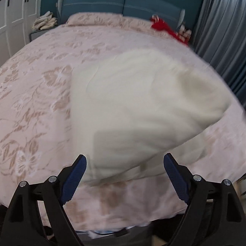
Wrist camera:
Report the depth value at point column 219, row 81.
approx. 690 millimeters
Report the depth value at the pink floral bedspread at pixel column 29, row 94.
approx. 265 millimeters
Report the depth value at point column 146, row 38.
approx. 851 millimeters
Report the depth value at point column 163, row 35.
approx. 1100 millimeters
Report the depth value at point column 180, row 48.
approx. 941 millimeters
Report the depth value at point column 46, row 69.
approx. 346 millimeters
